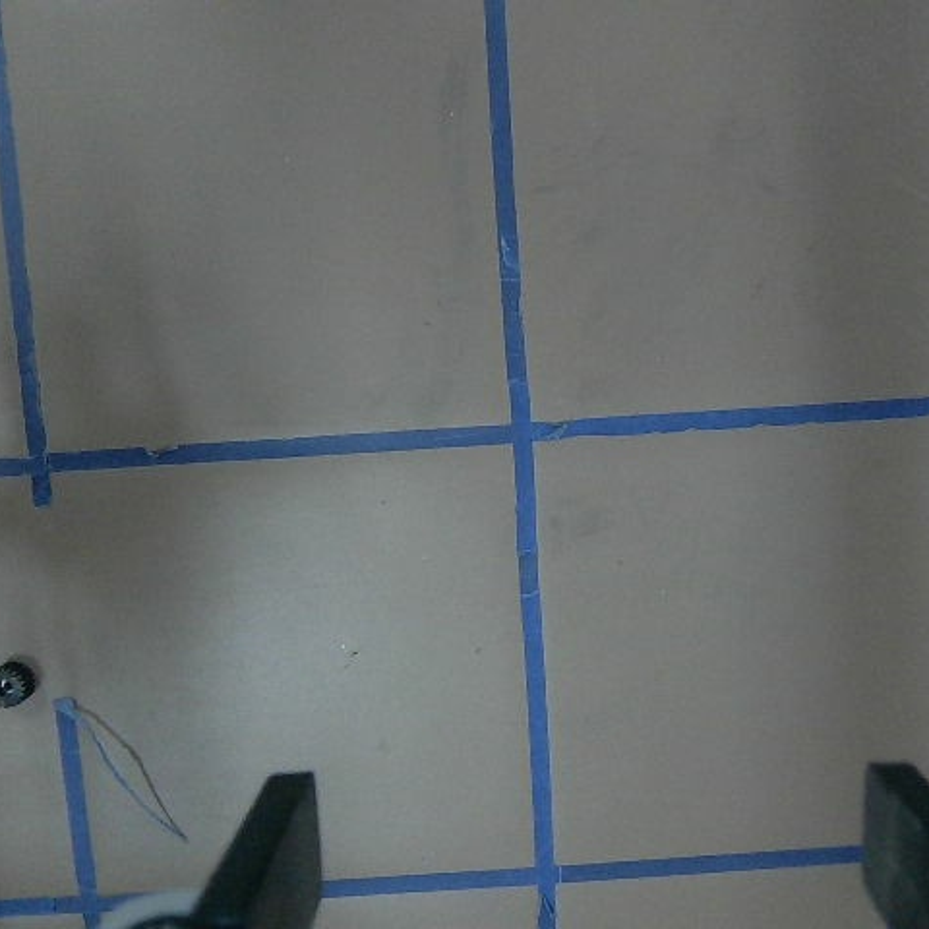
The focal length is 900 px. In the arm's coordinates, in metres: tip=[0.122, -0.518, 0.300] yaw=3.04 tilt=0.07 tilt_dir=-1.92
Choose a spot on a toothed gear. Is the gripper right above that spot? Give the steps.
Toothed gear: pixel (14, 682)
Spot straight below the gripper: (534, 551)
Gap right in the picture ≈ -0.266 m
Gap up in the picture ≈ -0.060 m
Picture right, in the arm's axes = (cos(yaw), sin(yaw)) = (cos(3.04), sin(3.04)) = (-0.995, 0.101)
Picture up, in the arm's axes = (-sin(yaw), cos(yaw)) = (-0.101, -0.995)
Move = gap right · picture right + gap up · picture up = -0.266 · (-0.995, 0.101) + (-0.060) · (-0.101, -0.995) = (0.271, 0.033) m
Target = tip + move = (0.122, -0.518) + (0.271, 0.033) = (0.393, -0.485) m
Length of the move = √(0.271² + 0.033²) = 0.273 m
Lined up (within 0.02 m)? 0.273 ≥ 0.02, so no
